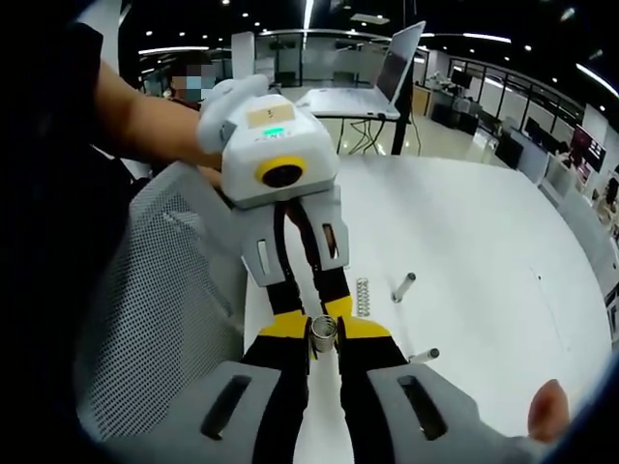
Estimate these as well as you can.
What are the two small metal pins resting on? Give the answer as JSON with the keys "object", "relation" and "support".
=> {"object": "two small metal pins", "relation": "on", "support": "white table"}
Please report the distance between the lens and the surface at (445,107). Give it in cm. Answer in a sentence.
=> I'd say 342.4 cm.
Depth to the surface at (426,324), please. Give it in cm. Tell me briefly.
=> Approximately 22.4 cm.
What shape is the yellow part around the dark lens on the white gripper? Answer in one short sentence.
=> It is a rounded ring.
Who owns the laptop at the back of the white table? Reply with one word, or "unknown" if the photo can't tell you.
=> Unknown
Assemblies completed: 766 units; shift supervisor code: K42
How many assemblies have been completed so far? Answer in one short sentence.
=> So far, 766 units have been completed.
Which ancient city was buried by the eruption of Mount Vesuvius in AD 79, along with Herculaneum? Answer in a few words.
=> Pompeii, in Roman Italy
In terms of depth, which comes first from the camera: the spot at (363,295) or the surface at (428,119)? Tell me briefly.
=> The spot at (363,295), I think.
